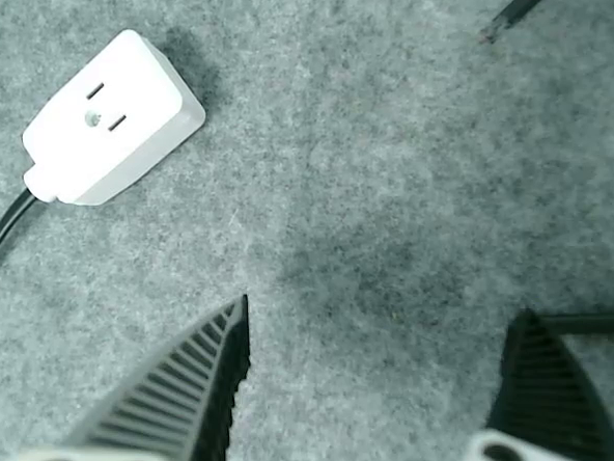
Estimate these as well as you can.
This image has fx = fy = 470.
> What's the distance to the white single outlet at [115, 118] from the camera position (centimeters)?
Roughly 11 cm.
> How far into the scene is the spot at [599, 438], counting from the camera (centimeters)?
Roughly 7 cm.
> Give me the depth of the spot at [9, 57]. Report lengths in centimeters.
Roughly 13 cm.
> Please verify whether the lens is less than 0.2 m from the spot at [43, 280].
Yes.
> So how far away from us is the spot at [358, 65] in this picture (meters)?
Roughly 0.12 m.
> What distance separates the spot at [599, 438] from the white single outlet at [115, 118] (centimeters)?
Roughly 11 cm.
